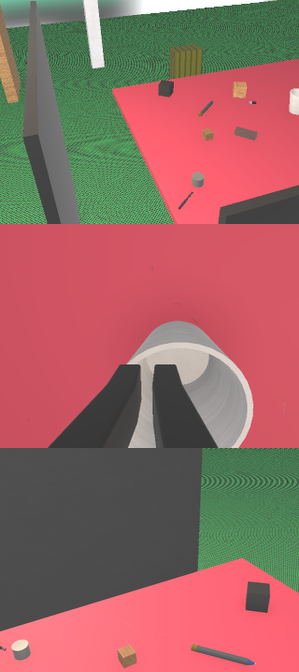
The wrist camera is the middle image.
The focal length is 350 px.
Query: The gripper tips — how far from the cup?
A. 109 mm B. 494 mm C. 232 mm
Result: A. 109 mm
